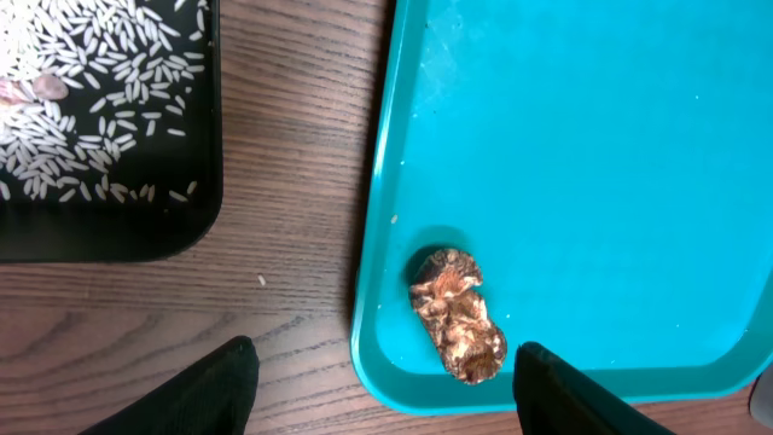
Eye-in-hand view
Query: how far forward along the gripper's axis is the black tray at column 79, row 230 relative to the finger tips
(Unit: millimetres) A rough figure will do. Return JSON.
Result: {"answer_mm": 55}
Query: I want to touch the teal tray at column 573, row 162. How should I move, in my own frame in millimetres? A rough figure will do. Return JSON. Count right and up and forward as positive.
Result: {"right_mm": 97, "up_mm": 10, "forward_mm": 125}
Query: What lateral offset do the fingertips have to make up to be aligned with the black tray at column 79, row 230 in millimetres? A rough figure will do. Return JSON. Count right as positive.
Result: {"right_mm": -112}
